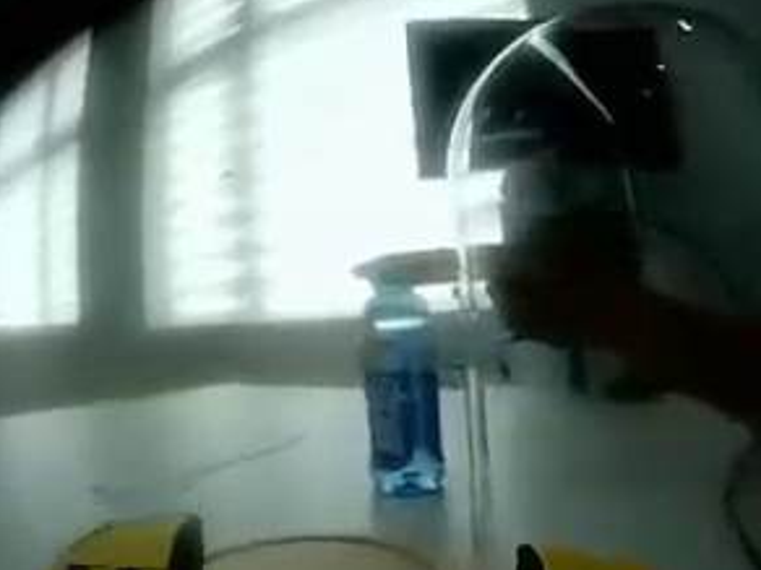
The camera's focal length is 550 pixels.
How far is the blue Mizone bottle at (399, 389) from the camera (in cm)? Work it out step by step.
Physical span: about 6.3 cm
Endpoints: (365, 392), (435, 387)
Apparent span = sqrt((435 - 365)^2 + (392 - 387)^2) = 70 px
Depth = focal length * physical span / apparent span = 550 * 6.3 / 70 = 49.5 cm
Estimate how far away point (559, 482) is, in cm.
46.6
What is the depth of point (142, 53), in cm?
260.5
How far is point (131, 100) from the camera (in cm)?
261.8
